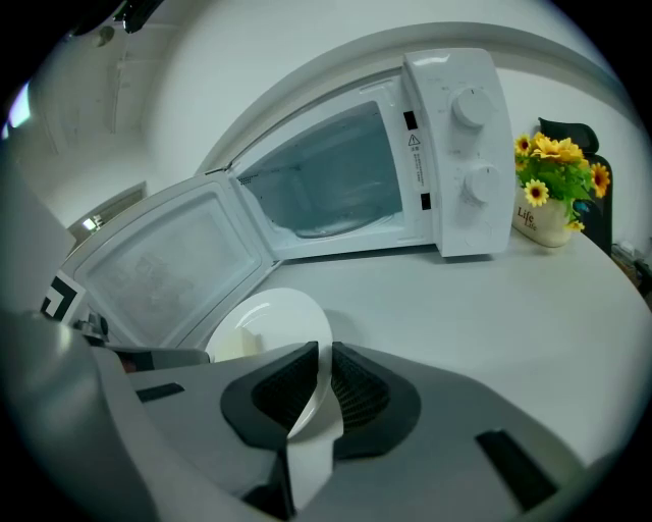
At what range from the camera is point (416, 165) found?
15.7cm

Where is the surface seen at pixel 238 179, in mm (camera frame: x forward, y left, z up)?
(272, 181, 176)

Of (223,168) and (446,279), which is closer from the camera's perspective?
(446,279)

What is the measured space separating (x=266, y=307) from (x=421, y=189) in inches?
9.30

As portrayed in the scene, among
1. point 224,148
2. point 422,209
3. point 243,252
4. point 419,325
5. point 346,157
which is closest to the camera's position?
point 419,325

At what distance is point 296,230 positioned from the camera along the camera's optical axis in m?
0.404

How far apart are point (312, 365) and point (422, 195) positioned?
0.227 meters

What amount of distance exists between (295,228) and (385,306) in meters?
0.325

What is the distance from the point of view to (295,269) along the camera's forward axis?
0.331 meters

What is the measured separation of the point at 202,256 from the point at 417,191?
0.359 meters

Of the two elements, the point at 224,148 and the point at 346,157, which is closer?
the point at 346,157

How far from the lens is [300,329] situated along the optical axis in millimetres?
132

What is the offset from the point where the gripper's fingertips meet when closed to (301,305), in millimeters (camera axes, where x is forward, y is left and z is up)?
(34, 16, 15)

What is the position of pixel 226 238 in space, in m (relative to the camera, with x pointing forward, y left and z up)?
(0.273, 0.197, 0.052)

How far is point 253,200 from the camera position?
30.2cm

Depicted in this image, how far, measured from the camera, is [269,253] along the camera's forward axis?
347mm

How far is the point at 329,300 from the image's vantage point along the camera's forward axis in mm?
219

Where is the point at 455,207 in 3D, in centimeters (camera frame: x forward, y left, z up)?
(14.0, -14.8, 6.5)

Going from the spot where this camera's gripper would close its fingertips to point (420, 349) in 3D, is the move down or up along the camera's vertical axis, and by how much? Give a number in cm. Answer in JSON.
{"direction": "down", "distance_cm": 2.6}

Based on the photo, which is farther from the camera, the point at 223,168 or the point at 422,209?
the point at 223,168

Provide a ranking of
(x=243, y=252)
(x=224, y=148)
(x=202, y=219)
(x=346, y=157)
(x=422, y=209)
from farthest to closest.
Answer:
(x=224, y=148), (x=346, y=157), (x=243, y=252), (x=202, y=219), (x=422, y=209)

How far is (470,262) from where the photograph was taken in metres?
0.170

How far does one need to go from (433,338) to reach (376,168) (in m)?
0.435

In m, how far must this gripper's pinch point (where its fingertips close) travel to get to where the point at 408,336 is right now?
0.094

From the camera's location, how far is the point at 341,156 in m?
0.396

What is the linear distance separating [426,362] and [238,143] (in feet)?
4.950

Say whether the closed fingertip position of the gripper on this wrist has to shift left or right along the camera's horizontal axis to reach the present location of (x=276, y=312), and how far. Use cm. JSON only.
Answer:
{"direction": "left", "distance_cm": 4.3}
